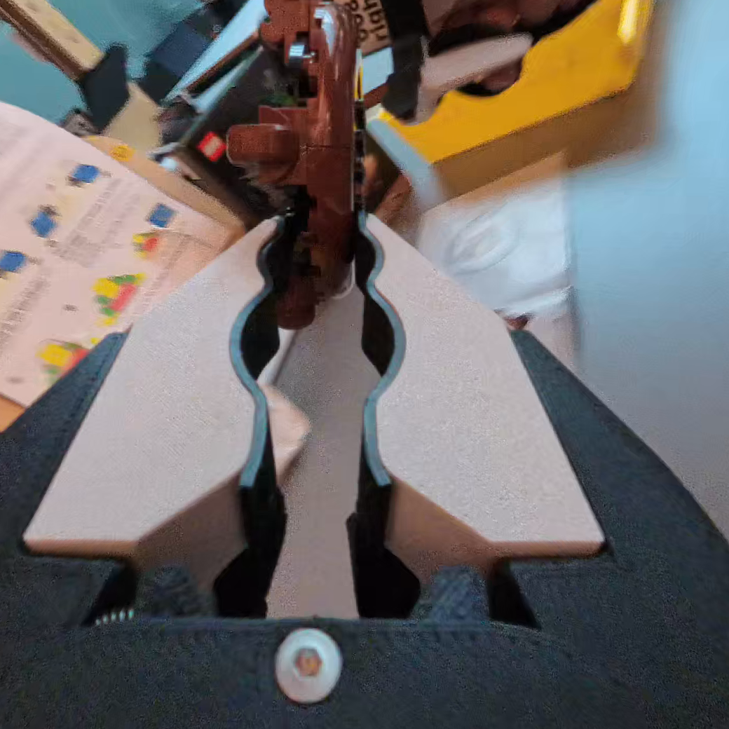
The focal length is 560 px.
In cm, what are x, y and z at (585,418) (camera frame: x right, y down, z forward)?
(3.0, 0.6, 8.4)

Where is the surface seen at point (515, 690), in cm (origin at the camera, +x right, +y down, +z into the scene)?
(1.2, 2.7, 5.5)

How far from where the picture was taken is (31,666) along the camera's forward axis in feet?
0.176

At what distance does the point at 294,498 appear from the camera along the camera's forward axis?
55.9 cm

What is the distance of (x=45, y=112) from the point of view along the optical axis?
4.007m

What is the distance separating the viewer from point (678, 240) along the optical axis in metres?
0.445

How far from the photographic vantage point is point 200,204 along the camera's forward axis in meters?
0.658

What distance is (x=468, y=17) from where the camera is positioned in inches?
10.09

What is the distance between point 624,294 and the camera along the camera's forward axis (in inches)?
17.67

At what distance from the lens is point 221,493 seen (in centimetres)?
7.2

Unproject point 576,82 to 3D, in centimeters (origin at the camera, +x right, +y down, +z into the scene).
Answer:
(22.5, -30.7, 58.0)

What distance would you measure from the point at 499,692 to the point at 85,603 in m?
0.041

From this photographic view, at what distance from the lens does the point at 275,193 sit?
0.631 m
